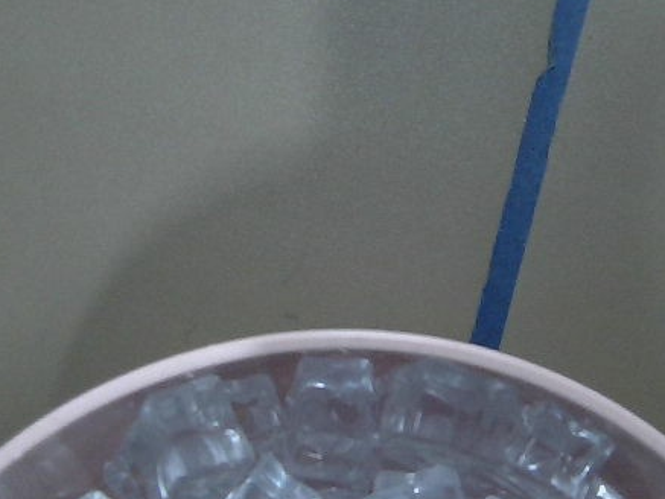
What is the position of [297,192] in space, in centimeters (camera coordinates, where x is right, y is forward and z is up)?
(-1.1, 22.6, 1.8)

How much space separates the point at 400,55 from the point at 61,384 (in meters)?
0.152

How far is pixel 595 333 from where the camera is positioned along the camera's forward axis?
22.6cm

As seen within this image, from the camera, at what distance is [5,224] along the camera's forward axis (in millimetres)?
228

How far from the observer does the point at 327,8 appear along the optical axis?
0.223 metres

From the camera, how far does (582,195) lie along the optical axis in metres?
0.225

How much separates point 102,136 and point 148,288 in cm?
5.0

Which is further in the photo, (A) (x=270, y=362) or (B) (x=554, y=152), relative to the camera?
(B) (x=554, y=152)

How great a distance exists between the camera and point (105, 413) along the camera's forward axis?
0.526 ft

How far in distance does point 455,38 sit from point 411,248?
6.8 centimetres

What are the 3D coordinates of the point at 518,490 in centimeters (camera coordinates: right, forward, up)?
(4.5, 16.9, -5.9)

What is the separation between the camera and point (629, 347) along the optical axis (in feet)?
0.743

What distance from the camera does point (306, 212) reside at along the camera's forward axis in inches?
8.91

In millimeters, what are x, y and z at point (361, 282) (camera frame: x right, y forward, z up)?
(9, 227, -11)

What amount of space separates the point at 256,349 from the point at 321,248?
100 mm

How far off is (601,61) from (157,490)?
7.17 inches

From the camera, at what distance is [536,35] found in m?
0.223

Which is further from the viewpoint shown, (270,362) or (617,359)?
(617,359)

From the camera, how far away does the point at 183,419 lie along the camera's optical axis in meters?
0.167

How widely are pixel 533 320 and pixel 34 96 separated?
0.573ft

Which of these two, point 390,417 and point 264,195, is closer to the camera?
point 390,417
